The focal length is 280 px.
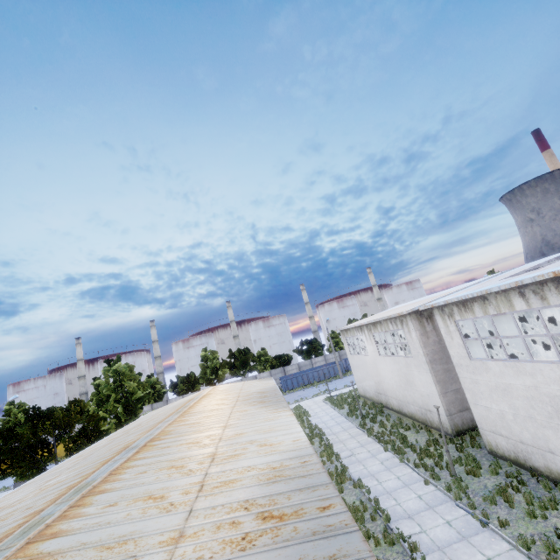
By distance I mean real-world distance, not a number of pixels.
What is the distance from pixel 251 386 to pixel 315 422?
8.05 meters

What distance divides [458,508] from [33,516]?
47.4 ft

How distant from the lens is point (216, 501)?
600 cm

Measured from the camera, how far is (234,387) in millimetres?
26391

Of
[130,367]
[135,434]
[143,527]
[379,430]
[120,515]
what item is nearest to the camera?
[143,527]

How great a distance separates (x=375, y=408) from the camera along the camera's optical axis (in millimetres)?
26094

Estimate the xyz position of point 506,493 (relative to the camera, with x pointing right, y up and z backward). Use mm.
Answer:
(8911, -8429, -11031)

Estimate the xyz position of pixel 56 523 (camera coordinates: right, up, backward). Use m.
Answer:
(-4.84, -5.28, -6.06)

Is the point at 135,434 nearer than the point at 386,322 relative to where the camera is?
Yes

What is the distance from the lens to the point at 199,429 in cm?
1245

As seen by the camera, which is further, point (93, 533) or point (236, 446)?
point (236, 446)

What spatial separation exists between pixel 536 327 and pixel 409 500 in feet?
39.9

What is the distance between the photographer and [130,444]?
11945mm

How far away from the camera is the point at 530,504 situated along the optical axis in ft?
34.8

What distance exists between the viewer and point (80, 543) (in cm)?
520

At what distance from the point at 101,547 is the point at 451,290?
23185 mm

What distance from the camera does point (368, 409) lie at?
27.1 metres

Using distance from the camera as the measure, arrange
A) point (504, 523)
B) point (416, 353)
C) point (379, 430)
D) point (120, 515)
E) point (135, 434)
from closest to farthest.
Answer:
1. point (120, 515)
2. point (504, 523)
3. point (135, 434)
4. point (416, 353)
5. point (379, 430)

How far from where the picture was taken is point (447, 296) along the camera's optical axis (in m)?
16.9

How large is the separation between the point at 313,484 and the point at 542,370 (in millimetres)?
10445

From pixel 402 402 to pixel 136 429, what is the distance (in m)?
19.6

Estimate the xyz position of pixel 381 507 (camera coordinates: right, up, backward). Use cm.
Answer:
(442, -997, -1225)

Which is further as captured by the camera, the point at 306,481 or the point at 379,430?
the point at 379,430
